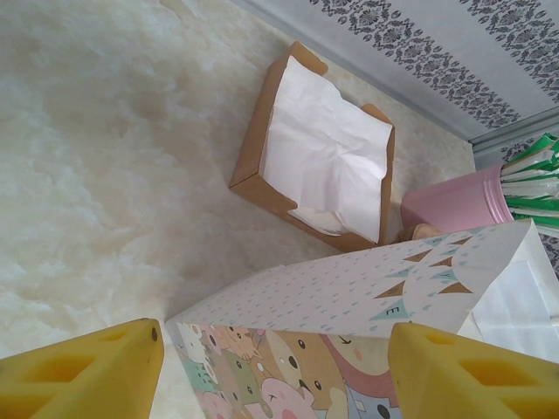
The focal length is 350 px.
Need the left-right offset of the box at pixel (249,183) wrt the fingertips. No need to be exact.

Left: 3 cm

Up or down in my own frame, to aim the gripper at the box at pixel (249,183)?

Down

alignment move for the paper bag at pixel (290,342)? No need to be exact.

Right: 1 cm, down: 6 cm

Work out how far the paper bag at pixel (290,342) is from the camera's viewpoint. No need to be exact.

17 cm

